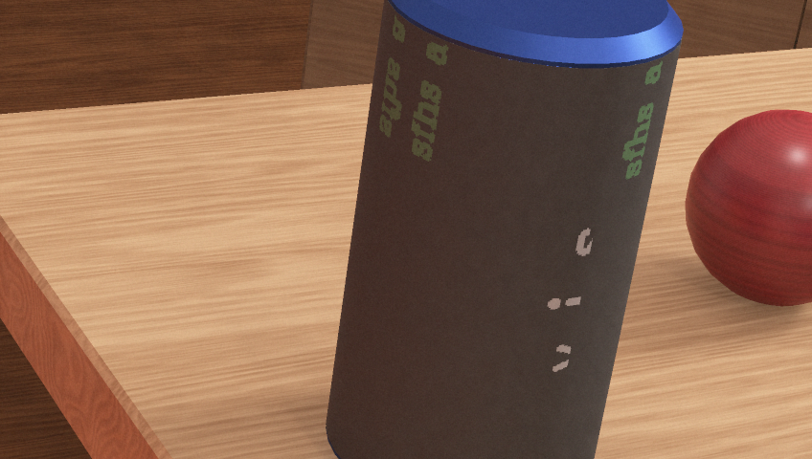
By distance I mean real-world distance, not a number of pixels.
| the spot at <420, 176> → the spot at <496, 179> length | 0.7 in |
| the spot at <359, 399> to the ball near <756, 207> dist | 5.8 in |
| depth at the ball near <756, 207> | 22.0 in |
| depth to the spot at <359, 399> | 18.5 in |
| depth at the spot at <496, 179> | 16.9 in |
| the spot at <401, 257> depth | 17.6 in |
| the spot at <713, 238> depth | 22.5 in |
